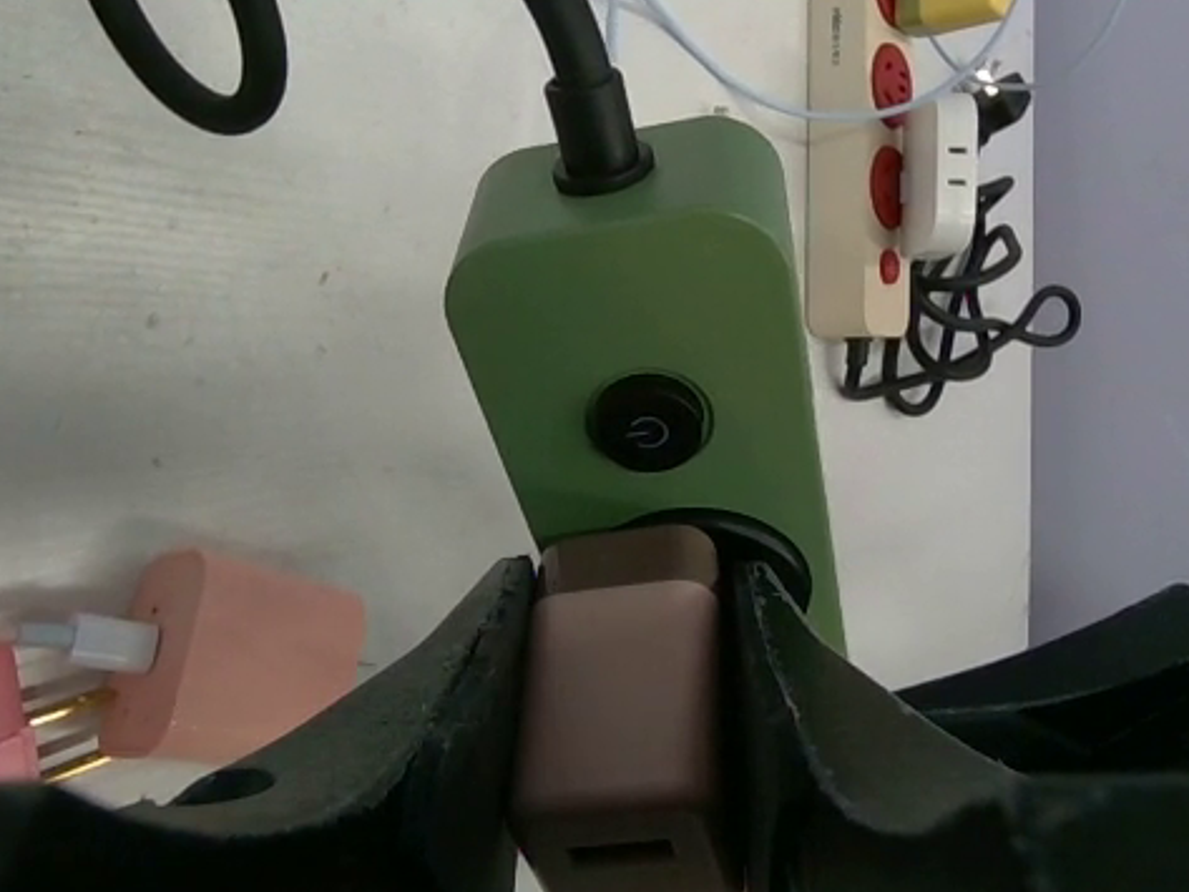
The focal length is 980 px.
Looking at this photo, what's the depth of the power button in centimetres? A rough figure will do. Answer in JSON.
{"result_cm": 13}
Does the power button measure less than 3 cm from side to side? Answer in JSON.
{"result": true}
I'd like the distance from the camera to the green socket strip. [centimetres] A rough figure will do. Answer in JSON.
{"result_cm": 12}
